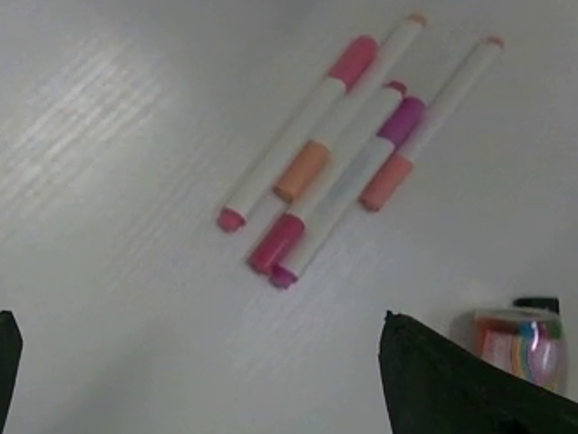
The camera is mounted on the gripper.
I'd like to know the distance between point (413, 122) and point (408, 11). In metres, please. A rough figure will do.
Answer:
0.06 meters
Please report the distance between the lens and point (275, 341). In metres, please. A rough figure will do.
Answer:
0.33 meters
Roughly how far is point (35, 19) from point (219, 70) in the actual scene, in metres? A rough figure will do.
Answer:
0.09 meters
Which one's nearer, point (235, 280) or point (446, 106)?
Answer:
point (235, 280)
What distance is point (219, 70) from the camera at, in metres? A rough figure will do.
Answer:
0.33 meters
Tell which is farther away: point (408, 11) or point (35, 19).
Answer:
point (408, 11)
Camera-to-point (413, 122) range, in metres? A rough figure will do.
Answer:
0.37 meters
